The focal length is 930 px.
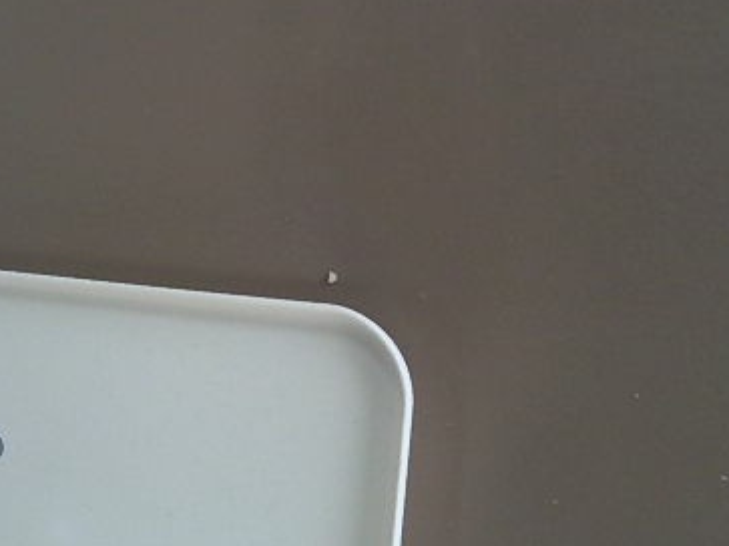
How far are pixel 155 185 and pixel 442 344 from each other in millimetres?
138

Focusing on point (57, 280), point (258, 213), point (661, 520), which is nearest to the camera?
point (661, 520)

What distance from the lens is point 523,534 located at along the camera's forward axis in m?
0.326

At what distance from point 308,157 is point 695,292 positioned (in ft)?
0.483

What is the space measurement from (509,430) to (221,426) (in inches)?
4.47

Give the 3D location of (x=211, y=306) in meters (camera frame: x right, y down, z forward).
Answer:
(-0.061, 0.013, 0.366)

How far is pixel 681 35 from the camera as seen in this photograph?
0.313 metres

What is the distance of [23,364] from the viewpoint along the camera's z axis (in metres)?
0.402

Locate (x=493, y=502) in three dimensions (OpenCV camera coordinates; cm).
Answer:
(4.5, 8.1, 33.0)

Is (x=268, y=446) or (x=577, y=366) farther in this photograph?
(x=268, y=446)

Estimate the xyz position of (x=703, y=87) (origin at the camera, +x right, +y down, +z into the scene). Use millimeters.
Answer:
(110, -61, 311)

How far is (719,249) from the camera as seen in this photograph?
308mm

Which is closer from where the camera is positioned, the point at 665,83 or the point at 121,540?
the point at 665,83

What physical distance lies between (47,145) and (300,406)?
165 mm

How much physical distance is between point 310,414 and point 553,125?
0.453 ft

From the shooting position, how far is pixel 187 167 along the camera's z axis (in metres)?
0.377

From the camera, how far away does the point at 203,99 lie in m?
0.376

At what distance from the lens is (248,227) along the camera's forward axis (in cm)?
36.7

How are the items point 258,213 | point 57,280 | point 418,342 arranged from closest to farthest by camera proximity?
point 418,342
point 258,213
point 57,280

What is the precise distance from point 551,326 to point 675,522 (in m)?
0.075

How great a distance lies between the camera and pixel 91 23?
0.396m

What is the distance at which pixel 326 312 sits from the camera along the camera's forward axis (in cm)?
34.5
